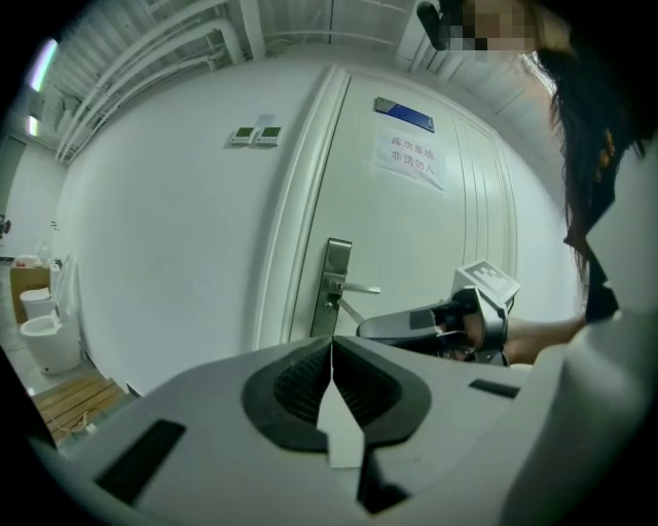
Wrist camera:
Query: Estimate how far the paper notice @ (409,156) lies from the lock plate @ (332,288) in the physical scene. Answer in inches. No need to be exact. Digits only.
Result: 21
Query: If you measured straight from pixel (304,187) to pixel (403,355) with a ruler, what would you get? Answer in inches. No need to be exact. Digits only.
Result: 19
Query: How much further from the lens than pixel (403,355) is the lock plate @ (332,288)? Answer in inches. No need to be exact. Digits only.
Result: 14
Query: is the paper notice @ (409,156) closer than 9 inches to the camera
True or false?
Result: False.
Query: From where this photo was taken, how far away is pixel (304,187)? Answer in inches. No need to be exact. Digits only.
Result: 17
